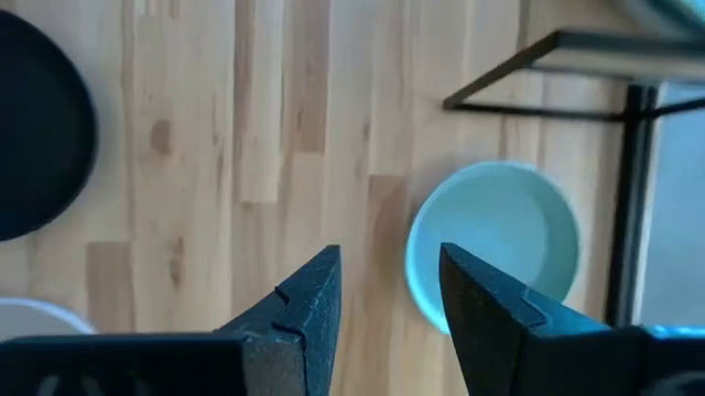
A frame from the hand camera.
**How far away does pixel 560,165 sit from the point where this was shot?**
38.1cm

**How far away does pixel 376,65 sit from the point where this was shot?**
34.9cm

**How far away does pixel 647,163 sit from the point where this was shot?**
37.5cm

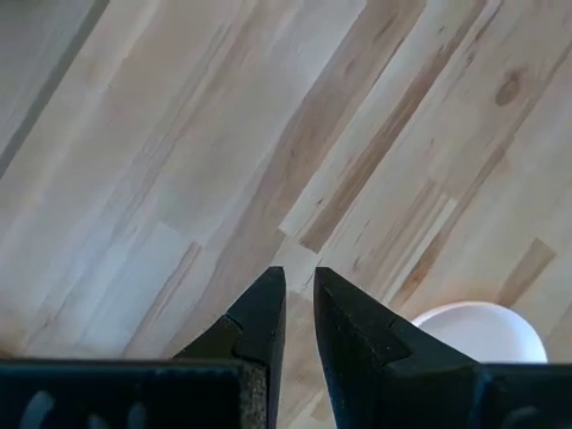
**How far away does pixel 520,216 sit from the point where this was shot?**
38.4cm

**How far away does pixel 403,91 sit from the point where this was shot?**
34.2cm

**How far away does pixel 290,318 sit from the point where this was shot?**
35.4cm

